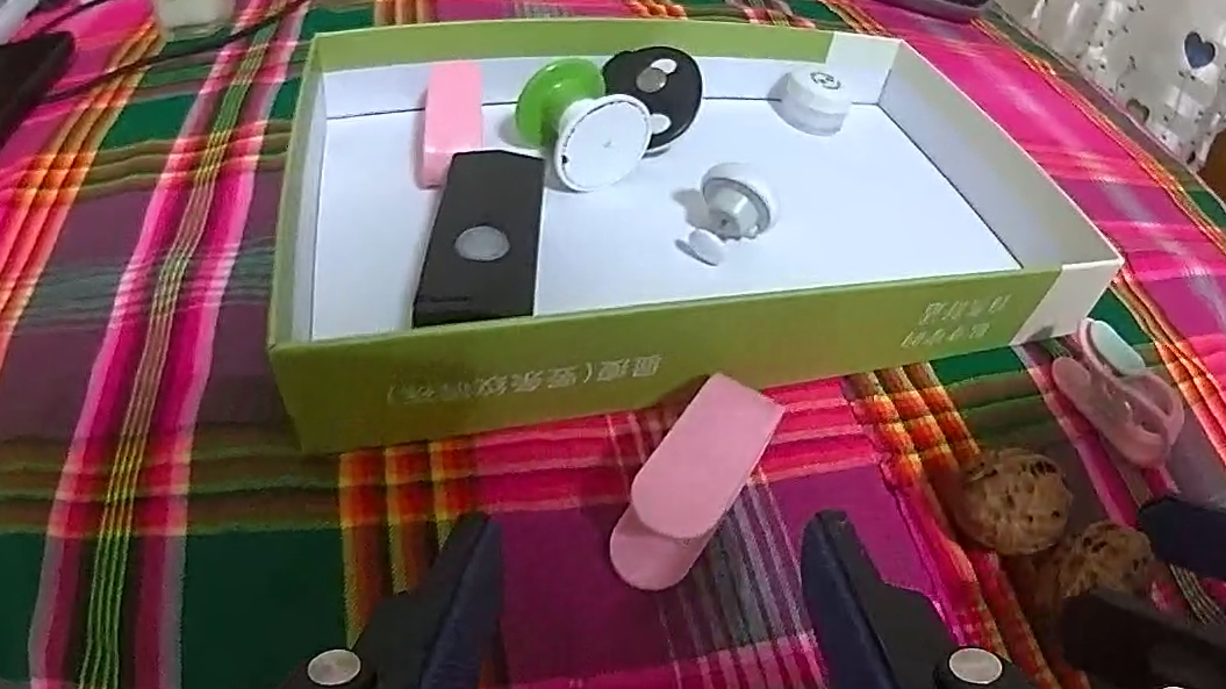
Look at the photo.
A tight bounding box around the small white cap at (816, 97) must grow to also include the black remote. Which side edge has to be pushed outward, the right or left one? Left
If the true camera distance of the black remote were mistakenly recorded as the distance of the small white cap at (816, 97), would the recorded value for the small white cap at (816, 97) be too high or too low? Too low
Which of the black remote or the green-and-white knob has the larger y coordinate if y increases upward in the image? The green-and-white knob
Using a depth slice that isolates whichever of the pink clip and the green-and-white knob is nearer, would the slice exclude the green-and-white knob? Yes
Keeping the small white cap at (816, 97) visible while masking the green-and-white knob, from which side of the image should a card slide in: right or left? Left
Suppose the green-and-white knob and the pink clip were aligned directly in front of the lens, one behind the other. Which would hide the other, the green-and-white knob or the pink clip? The pink clip
